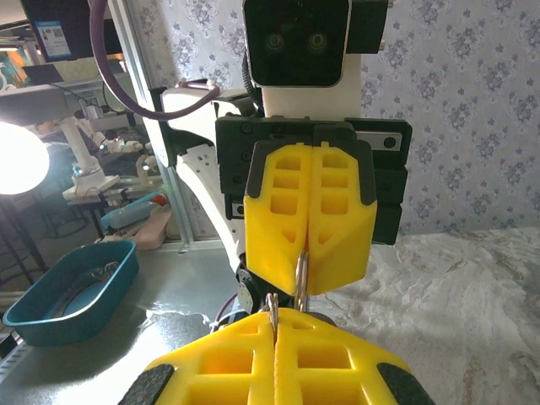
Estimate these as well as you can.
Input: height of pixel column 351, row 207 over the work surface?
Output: Approx. 0.336 m.
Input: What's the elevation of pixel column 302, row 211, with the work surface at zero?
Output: Approx. 0.337 m.
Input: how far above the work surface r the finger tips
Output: Approx. 0.322 m.
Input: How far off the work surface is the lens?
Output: Approx. 0.393 m.
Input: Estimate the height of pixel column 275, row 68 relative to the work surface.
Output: Approx. 0.384 m.
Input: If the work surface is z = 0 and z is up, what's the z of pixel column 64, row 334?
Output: Approx. 0.031 m.
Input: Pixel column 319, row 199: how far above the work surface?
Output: Approx. 0.339 m.
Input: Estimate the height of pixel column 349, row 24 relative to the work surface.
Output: Approx. 0.397 m.
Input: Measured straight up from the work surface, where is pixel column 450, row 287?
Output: Approx. 0.000 m.
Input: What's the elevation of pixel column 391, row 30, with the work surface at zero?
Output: Approx. 0.390 m.
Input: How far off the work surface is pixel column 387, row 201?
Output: Approx. 0.310 m.
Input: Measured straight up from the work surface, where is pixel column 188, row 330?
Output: Approx. 0.000 m.
